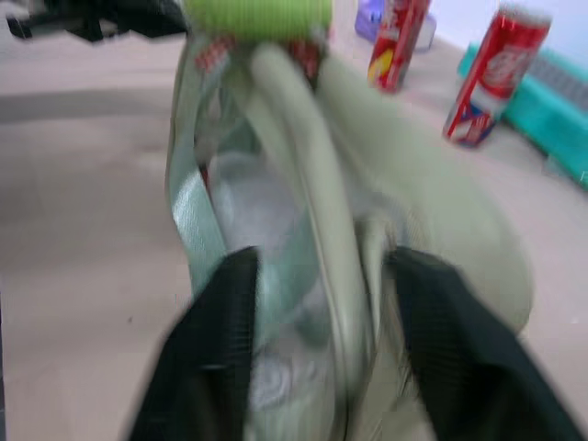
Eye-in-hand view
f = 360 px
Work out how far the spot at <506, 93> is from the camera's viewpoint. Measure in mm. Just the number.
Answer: 389
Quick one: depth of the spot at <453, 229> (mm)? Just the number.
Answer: 108
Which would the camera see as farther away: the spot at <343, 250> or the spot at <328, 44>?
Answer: spot at <328, 44>
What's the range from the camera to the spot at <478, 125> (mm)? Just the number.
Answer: 415
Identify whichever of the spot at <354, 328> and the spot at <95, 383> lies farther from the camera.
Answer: spot at <95, 383>
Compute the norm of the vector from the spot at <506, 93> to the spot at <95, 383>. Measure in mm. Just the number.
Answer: 454
